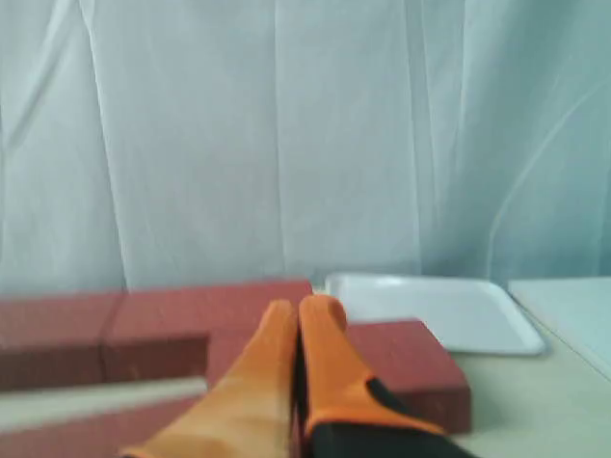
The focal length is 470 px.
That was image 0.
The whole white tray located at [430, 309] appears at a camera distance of 65 centimetres.
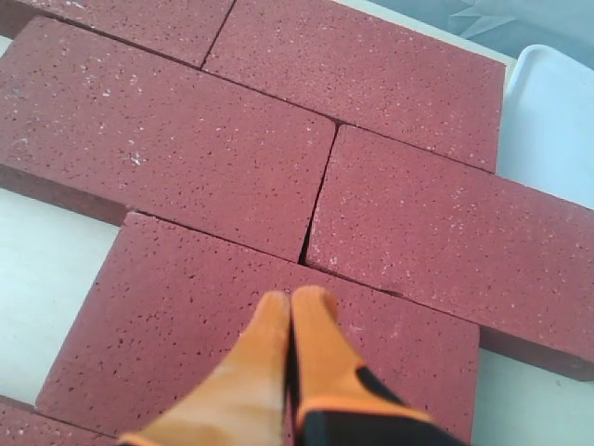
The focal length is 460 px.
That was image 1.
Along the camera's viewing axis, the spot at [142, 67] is 33 centimetres out.
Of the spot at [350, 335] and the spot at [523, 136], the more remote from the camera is the spot at [523, 136].
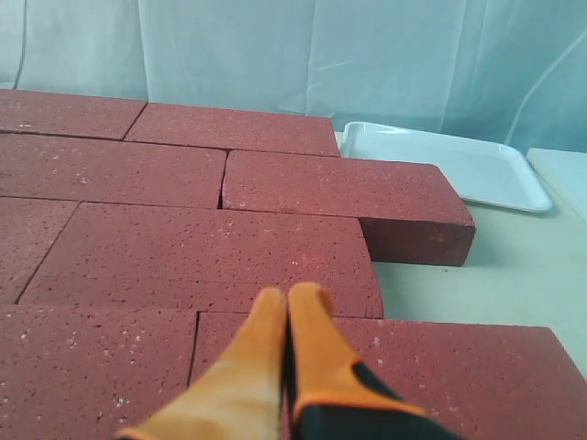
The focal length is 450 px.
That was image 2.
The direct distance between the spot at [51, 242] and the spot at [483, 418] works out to 30 centimetres.
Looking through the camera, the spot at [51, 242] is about 33 centimetres away.
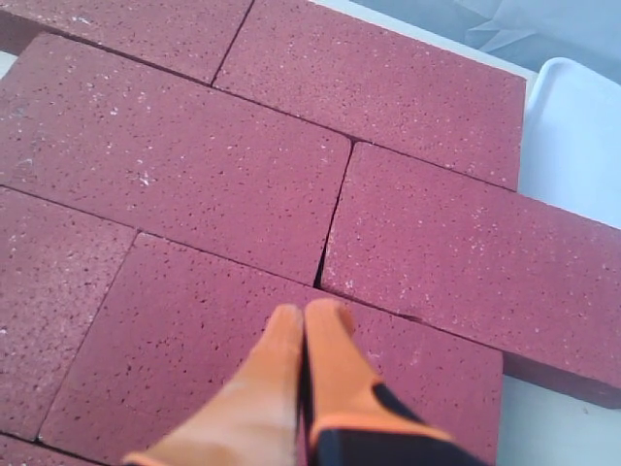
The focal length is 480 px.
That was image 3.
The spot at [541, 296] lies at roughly 32 centimetres from the camera.
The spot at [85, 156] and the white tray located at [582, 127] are 43 centimetres apart.
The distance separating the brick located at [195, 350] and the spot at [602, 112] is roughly 44 centimetres.
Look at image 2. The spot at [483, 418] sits 24 centimetres from the camera.
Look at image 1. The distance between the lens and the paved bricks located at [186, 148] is 31 centimetres.
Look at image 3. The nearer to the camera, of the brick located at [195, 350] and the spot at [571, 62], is the brick located at [195, 350].
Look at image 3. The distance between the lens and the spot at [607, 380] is 30 centimetres.
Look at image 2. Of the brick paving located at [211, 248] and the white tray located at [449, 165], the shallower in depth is the brick paving.
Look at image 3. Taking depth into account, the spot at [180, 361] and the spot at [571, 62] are 46 centimetres apart.
